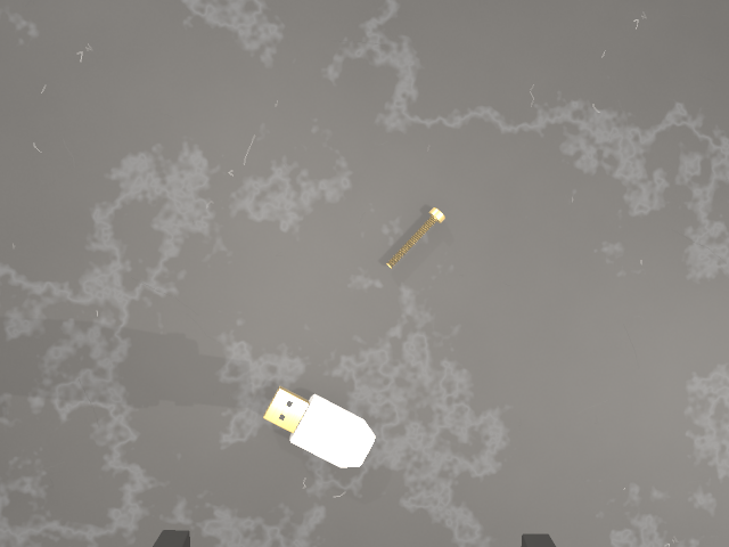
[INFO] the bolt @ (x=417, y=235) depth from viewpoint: 260 millimeters
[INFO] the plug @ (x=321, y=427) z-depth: 254 millimeters
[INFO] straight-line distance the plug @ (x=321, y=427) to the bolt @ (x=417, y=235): 75 millimeters
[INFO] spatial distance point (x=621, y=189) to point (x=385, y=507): 145 millimeters
